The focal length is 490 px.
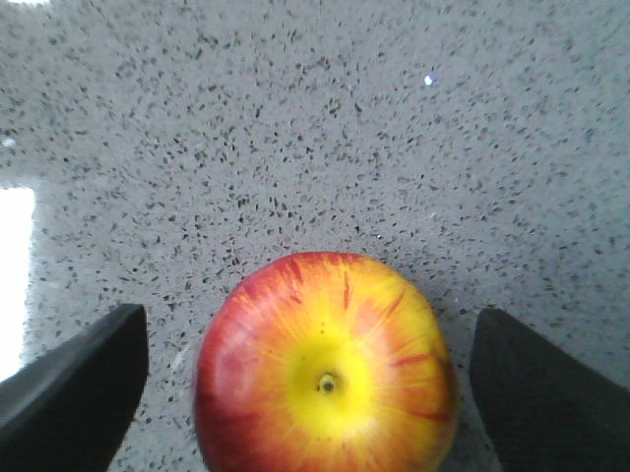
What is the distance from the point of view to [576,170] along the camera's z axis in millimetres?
199

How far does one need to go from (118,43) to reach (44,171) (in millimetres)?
60

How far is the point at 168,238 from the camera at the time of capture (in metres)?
0.18

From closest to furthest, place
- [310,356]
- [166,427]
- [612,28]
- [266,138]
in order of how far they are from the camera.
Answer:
1. [310,356]
2. [166,427]
3. [266,138]
4. [612,28]

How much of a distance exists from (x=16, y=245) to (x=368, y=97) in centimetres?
14.6

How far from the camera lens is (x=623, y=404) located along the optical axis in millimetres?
73

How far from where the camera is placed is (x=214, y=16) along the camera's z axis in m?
0.20

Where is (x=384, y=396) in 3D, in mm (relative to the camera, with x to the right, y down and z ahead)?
(17, 41, 114)

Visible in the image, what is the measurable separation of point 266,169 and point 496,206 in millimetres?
92

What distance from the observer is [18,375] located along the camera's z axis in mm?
85

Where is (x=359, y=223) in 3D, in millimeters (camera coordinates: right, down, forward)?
(18, 1, 188)

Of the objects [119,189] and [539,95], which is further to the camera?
[539,95]

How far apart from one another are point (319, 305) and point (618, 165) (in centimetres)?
15.4

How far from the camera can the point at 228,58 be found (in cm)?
20.1

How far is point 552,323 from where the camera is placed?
0.603ft

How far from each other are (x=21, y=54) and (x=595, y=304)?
0.803ft

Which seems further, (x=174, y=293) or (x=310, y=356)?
(x=174, y=293)

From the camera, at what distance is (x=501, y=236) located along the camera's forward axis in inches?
7.49

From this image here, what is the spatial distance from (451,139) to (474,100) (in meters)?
0.02

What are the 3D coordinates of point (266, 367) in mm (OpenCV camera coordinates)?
(-11, 35, 115)

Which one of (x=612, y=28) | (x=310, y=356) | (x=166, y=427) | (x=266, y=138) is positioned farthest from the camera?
(x=612, y=28)

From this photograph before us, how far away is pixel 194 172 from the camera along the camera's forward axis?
0.19 meters
